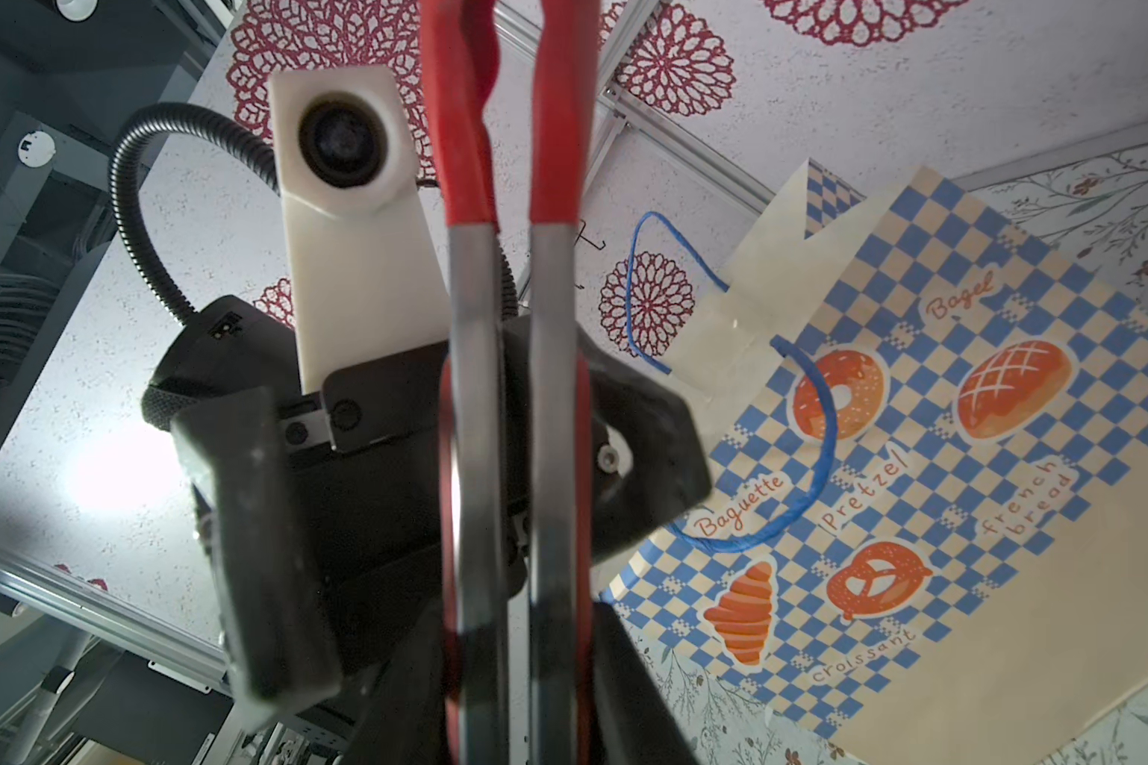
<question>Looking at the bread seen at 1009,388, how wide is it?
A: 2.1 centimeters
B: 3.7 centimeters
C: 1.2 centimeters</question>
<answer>B</answer>
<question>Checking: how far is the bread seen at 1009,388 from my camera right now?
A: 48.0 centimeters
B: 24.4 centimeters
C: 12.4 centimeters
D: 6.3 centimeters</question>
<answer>B</answer>
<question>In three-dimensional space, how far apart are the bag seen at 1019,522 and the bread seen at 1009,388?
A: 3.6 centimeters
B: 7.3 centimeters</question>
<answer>B</answer>
